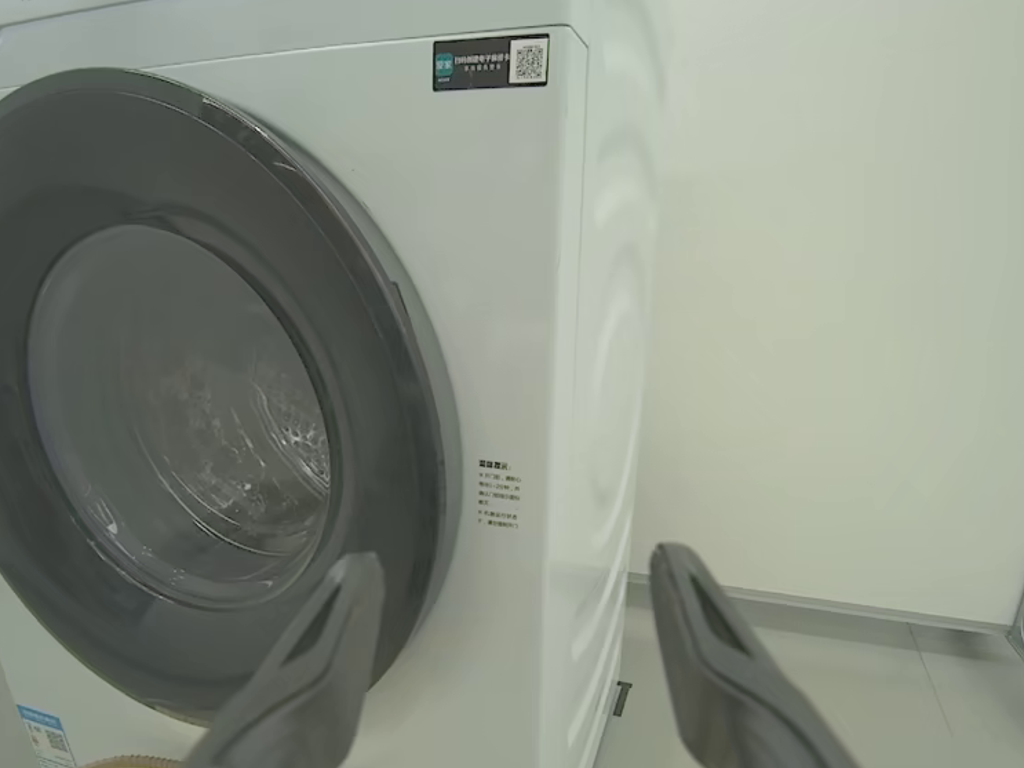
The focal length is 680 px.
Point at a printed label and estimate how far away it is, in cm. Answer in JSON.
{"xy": [483, 64], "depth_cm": 37.4}
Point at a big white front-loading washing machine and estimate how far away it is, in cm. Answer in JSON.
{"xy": [268, 204], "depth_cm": 40.7}
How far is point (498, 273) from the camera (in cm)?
41.2
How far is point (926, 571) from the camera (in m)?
1.073
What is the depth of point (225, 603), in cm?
57.8
